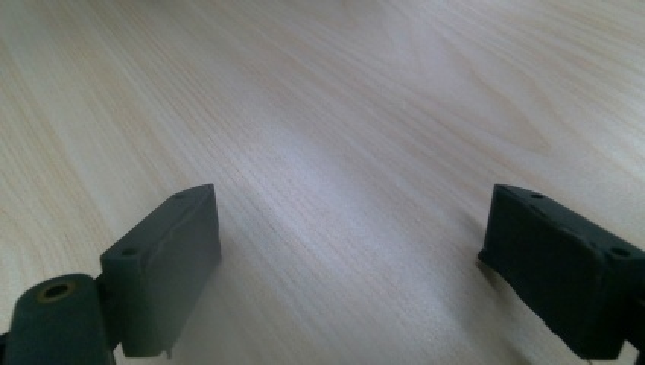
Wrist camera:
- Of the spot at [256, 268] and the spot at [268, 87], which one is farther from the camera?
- The spot at [268, 87]
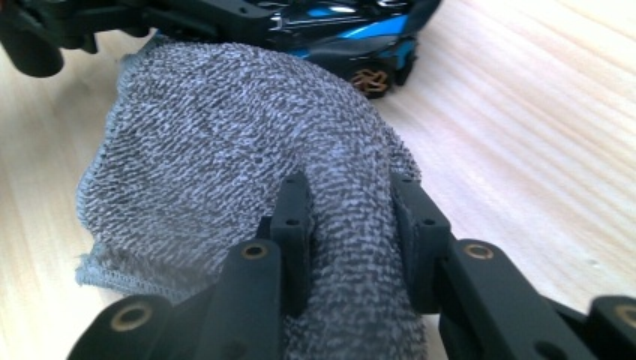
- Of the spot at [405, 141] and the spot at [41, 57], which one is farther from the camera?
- The spot at [41, 57]
